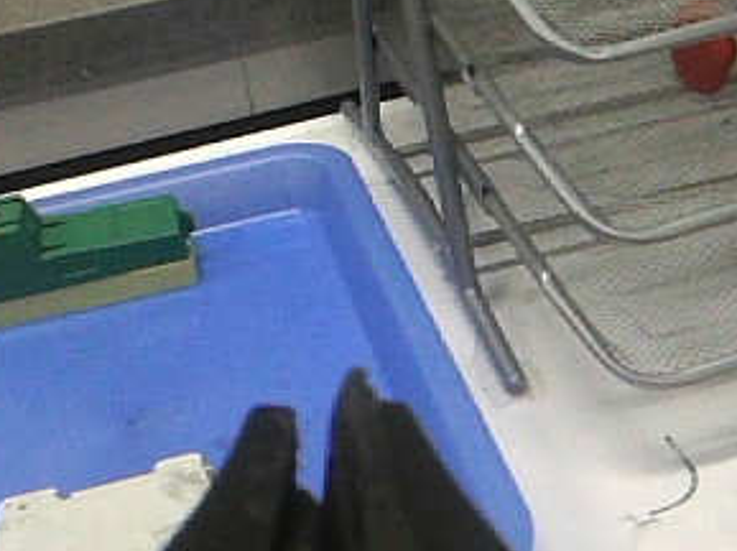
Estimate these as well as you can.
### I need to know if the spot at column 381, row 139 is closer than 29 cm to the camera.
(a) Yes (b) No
b

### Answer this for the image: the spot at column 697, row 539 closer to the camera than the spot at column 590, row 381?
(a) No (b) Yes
b

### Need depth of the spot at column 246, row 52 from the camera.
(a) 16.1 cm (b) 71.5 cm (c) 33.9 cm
b

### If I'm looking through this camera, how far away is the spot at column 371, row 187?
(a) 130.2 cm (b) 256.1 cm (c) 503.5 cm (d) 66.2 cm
d

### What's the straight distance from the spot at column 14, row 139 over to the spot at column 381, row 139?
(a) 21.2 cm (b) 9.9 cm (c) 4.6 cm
a

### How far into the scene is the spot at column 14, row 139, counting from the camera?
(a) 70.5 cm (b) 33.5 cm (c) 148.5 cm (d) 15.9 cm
a

